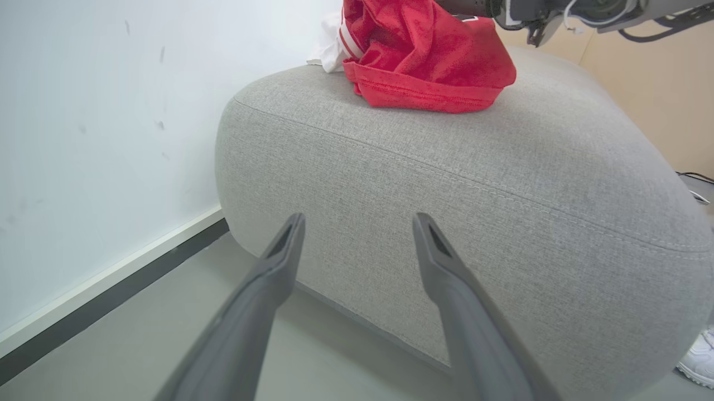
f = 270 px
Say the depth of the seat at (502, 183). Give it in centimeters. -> I'd say 22.2 centimeters.
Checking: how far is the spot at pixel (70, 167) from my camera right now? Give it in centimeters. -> Looks like 31.0 centimeters.
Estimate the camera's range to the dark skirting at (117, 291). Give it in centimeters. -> About 40.3 centimeters.
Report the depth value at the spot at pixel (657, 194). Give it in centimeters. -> Approximately 20.7 centimeters.
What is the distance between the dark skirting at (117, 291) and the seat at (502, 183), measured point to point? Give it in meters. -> Best guess: 0.547 meters.
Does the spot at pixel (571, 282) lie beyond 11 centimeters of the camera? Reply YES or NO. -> YES
